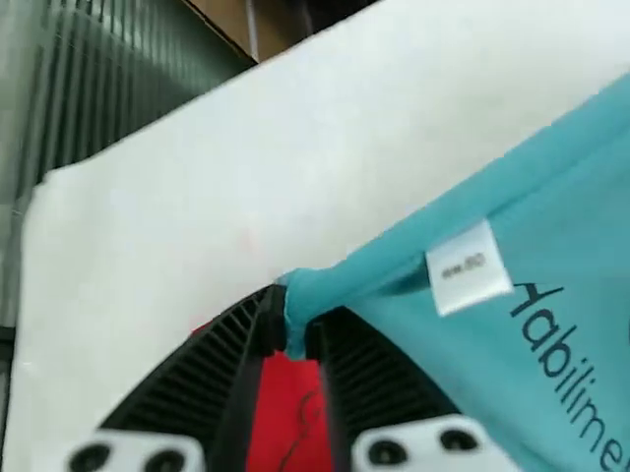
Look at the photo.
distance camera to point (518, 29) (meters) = 0.286
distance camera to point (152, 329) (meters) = 0.349
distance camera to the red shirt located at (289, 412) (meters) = 0.279
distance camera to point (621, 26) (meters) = 0.260
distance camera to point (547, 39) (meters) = 0.276
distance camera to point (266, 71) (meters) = 0.369
